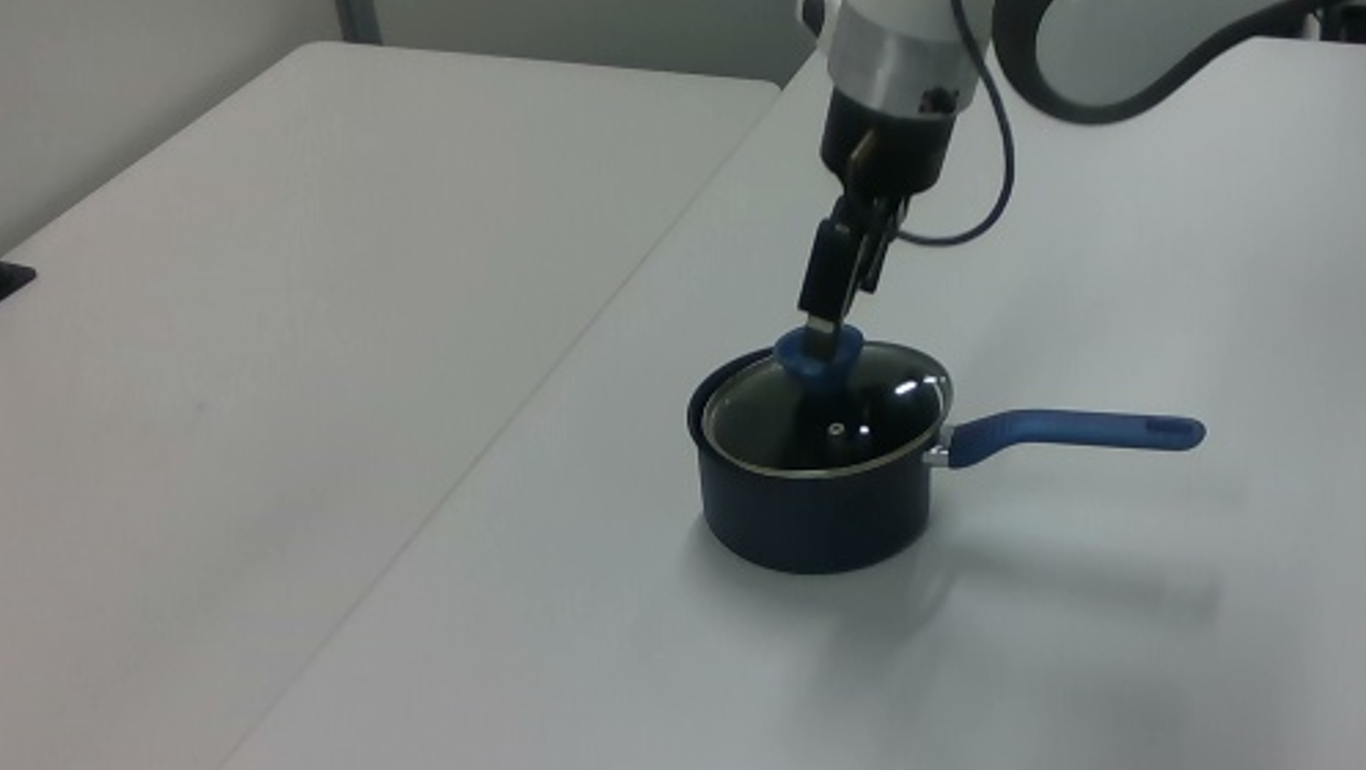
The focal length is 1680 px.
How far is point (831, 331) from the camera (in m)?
1.019
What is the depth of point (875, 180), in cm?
96.9
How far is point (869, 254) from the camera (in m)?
1.002
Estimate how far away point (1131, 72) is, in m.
0.809
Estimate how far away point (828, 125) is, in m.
0.977
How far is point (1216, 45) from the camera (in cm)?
80.9
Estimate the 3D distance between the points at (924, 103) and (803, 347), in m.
0.175
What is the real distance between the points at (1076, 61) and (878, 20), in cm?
14.3
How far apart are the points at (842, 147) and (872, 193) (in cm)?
3.2
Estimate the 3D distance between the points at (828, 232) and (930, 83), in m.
0.102
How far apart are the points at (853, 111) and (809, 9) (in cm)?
8.0
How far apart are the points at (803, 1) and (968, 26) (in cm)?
12.8
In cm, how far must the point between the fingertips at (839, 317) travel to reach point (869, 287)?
4.4
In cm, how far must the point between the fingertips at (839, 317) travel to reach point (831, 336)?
5.3
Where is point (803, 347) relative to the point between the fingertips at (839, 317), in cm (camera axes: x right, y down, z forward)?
-2.4, 2.3, -4.6
